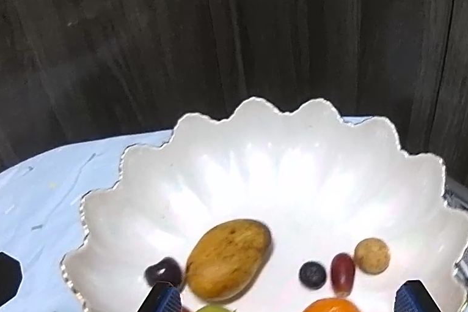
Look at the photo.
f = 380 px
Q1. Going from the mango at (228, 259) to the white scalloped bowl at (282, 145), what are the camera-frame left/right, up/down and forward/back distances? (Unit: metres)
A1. Right by 0.036 m, then up by 0.089 m, then forward by 0.092 m

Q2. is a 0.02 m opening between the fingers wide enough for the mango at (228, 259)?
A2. No

